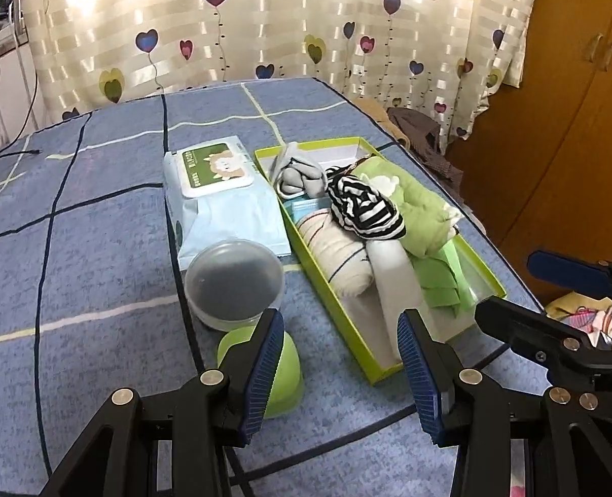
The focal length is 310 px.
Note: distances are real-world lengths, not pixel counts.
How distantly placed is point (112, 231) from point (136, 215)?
0.109 ft

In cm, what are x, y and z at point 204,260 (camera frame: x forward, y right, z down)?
(21.5, -7.3, 0.9)

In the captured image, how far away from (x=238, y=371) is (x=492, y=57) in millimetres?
1019

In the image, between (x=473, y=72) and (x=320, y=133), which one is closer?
(x=320, y=133)

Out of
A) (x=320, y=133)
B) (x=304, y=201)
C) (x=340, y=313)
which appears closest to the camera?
(x=340, y=313)

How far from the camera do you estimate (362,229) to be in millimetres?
240

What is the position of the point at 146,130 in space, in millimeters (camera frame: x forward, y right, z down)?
(435, -264, -188)

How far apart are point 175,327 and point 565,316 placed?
0.952m

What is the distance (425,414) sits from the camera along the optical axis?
0.074m

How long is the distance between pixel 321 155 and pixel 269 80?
321 millimetres

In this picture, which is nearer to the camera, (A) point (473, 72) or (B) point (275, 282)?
(B) point (275, 282)

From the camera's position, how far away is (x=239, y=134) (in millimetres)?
437

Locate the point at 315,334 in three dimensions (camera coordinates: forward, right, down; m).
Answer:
(0.248, 0.007, 0.070)

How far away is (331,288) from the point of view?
0.241 meters

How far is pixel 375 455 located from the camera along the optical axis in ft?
0.605

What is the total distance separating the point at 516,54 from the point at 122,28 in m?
1.065

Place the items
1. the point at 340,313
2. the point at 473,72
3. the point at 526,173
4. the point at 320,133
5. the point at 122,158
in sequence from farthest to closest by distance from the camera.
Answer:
the point at 526,173 > the point at 473,72 > the point at 320,133 > the point at 122,158 > the point at 340,313

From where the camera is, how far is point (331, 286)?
247 millimetres

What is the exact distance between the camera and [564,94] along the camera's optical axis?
59.1 centimetres

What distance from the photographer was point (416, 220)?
243mm

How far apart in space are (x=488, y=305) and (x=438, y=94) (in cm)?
95.5

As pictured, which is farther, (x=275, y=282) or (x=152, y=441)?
(x=275, y=282)

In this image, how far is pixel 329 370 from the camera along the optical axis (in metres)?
0.228
